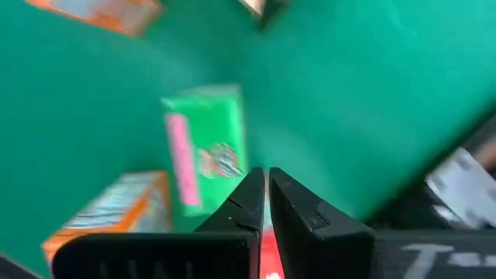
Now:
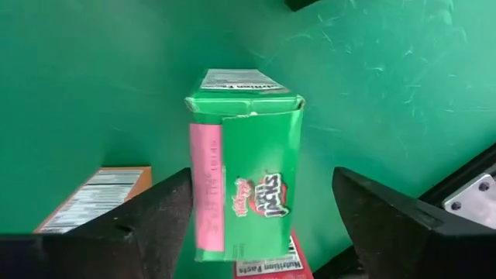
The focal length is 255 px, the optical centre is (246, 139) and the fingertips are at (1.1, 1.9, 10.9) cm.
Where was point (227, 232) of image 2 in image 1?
[199, 189]
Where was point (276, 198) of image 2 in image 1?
[229, 162]
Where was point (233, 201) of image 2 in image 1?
[202, 167]
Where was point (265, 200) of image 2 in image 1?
[222, 164]
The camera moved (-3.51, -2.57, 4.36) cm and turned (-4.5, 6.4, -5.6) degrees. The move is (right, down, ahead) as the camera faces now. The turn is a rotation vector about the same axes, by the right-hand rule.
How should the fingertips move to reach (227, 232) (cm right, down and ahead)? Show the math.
In image 1: (199, 189)
Lens distortion: small
With the camera's turn undone = (199, 189) rotated by (4.5, -6.4, 5.6) degrees = (166, 163)
Shift in y = 163 - 232 = -69 px
Pixels from centre = 163 - 139 = 24 px
Depth = (focal length * move down - pixels from centre * move ahead) / shift = (255 * (-2.57) - 24 * 4.36) / (-69) = (-655.35 - 104.64) / (-69) = -759.99 / (-69) = 11.0 cm
Right of the camera = (x - centre x) * depth / focal length = (227 - 246) * 11.0 / 255 = -0.8 cm
Down from the camera = (y - centre y) * depth / focal length = (232 - 139) * 11.0 / 255 = 4.0 cm
Offset = (right, down, depth) - fingertips = (-0.8, 4.0, 11.0) - (1.1, 1.9, 10.9) = (-1.9, 2.1, 0.1) cm
Between the fingers? no
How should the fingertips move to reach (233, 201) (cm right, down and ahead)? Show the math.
In image 1: (202, 167)
Lens distortion: small
With the camera's turn undone = (202, 167) rotated by (4.5, -6.4, 5.6) degrees = (171, 141)
Shift in x = 171 - 233 = -62 px
Pixels from centre = 171 - 246 = -75 px
Depth = (focal length * move right - pixels from centre * move ahead) / shift = (255 * (-3.51) - (-75) * 4.36) / (-62) = (-895.05 - (-327)) / (-62) = -568.05 / (-62) = 9.2 cm
Right of the camera = (x - centre x) * depth / focal length = (233 - 246) * 9.2 / 255 = -0.5 cm
Down from the camera = (y - centre y) * depth / focal length = (201 - 139) * 9.2 / 255 = 2.2 cm
Offset = (right, down, depth) - fingertips = (-0.5, 2.2, 9.2) - (1.1, 1.9, 10.9) = (-1.6, 0.3, -1.7) cm
Between the fingers? yes
